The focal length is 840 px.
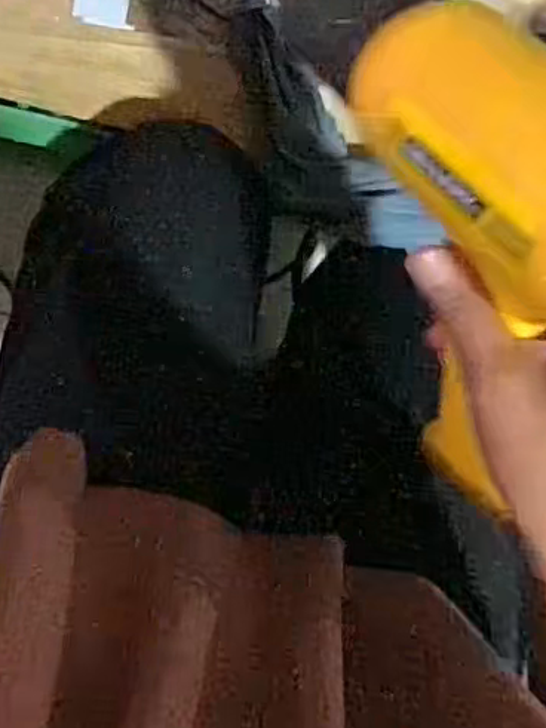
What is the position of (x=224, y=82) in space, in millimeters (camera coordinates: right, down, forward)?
(-31, -185, 526)

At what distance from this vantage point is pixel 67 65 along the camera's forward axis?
52.5cm

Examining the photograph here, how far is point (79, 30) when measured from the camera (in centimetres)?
51.7

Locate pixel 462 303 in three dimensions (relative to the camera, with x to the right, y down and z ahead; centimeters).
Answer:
(6.8, -2.4, 31.3)

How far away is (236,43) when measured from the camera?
1.710ft

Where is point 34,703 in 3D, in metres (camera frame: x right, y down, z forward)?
(-0.063, 0.087, 0.237)

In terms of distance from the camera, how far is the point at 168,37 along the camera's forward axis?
523 millimetres

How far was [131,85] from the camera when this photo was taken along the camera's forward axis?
0.53m

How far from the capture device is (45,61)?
52.1 centimetres

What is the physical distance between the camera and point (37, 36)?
51.5 cm

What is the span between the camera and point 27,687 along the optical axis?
242 millimetres

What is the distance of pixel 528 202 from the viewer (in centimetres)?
26.8
